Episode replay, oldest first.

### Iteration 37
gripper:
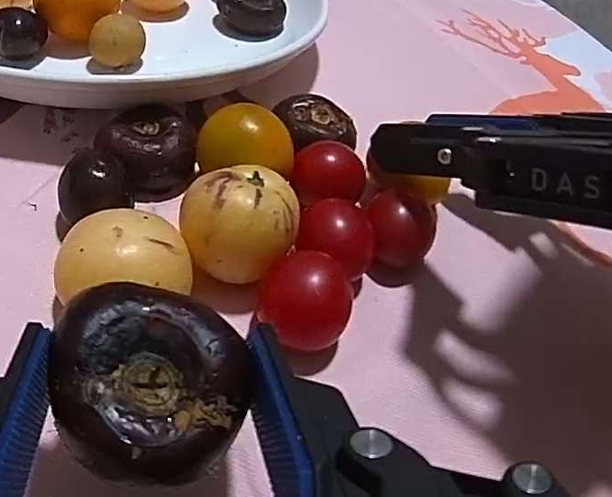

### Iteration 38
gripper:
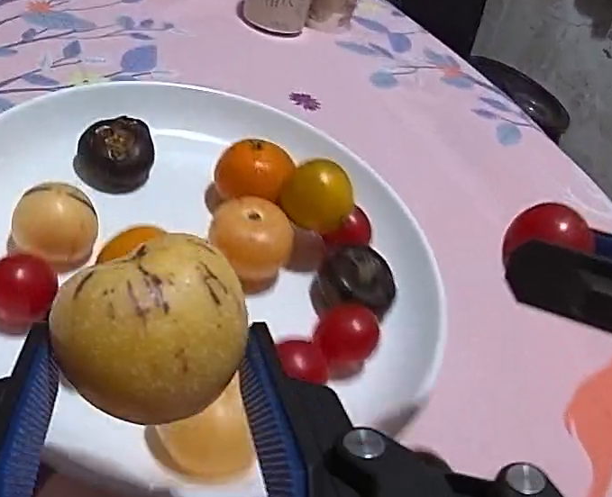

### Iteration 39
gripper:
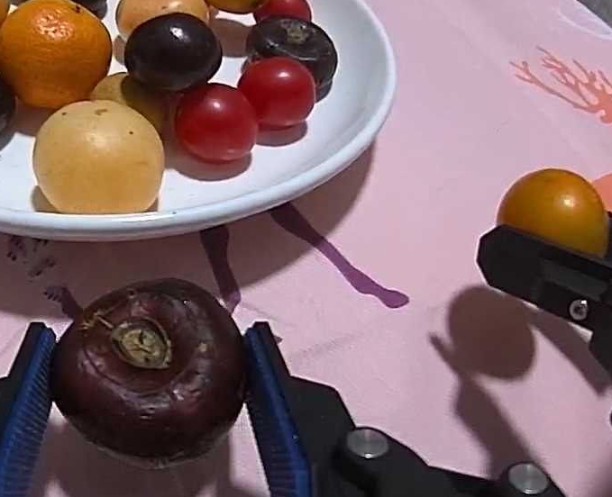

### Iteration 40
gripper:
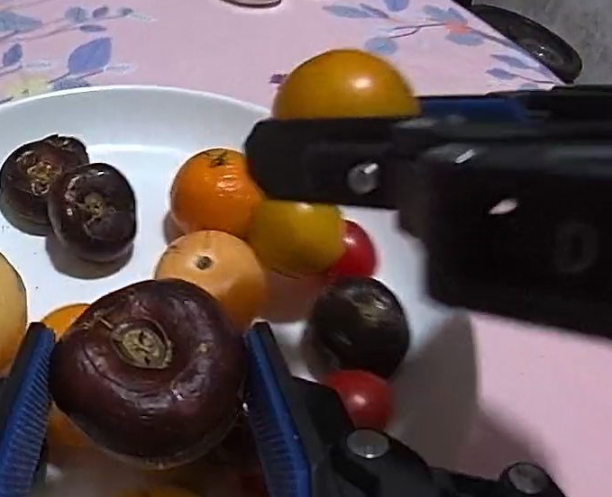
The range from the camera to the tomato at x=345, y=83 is 122 millimetres.
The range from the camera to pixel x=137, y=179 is 259 millimetres.
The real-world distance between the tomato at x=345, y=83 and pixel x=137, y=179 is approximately 165 millimetres.
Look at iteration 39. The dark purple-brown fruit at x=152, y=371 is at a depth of 106 millimetres.
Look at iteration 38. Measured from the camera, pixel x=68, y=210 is 230 millimetres away.
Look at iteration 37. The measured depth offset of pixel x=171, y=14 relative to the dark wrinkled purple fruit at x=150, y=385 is 204 millimetres.
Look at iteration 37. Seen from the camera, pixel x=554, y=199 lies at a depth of 131 millimetres.
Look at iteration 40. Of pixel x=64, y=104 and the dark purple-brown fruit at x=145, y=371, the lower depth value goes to the dark purple-brown fruit at x=145, y=371.
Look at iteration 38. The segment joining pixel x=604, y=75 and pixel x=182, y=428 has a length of 1656 millimetres.
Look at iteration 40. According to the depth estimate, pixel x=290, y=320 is 229 millimetres from the camera.
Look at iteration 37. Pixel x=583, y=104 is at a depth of 369 millimetres.
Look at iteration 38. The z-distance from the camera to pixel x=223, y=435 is 185 millimetres.
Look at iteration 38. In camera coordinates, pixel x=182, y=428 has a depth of 183 millimetres.
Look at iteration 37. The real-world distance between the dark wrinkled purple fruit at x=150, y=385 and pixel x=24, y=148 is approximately 161 millimetres.
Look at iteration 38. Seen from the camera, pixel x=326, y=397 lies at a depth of 99 millimetres.
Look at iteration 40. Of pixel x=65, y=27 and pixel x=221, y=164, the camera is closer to pixel x=221, y=164.
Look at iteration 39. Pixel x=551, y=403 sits 182 millimetres from the camera.
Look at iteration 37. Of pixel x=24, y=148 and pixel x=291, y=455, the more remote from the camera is pixel x=24, y=148.
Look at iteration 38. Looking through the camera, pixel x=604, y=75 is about 1424 millimetres away.
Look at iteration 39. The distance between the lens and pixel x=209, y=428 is 107 millimetres.
